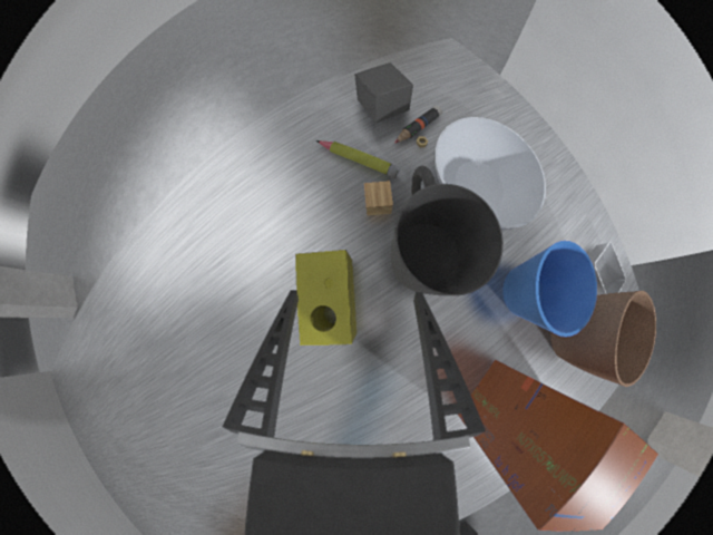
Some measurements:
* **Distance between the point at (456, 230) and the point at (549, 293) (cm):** 14
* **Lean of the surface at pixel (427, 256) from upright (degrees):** 90
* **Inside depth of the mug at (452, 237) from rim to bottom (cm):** 9
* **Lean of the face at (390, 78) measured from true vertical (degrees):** 90
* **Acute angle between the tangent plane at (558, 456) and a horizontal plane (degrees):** 90
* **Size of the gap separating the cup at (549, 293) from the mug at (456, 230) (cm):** 5
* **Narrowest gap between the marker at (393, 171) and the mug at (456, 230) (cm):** 3
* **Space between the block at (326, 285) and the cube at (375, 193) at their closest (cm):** 5
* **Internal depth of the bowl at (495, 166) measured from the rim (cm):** 5
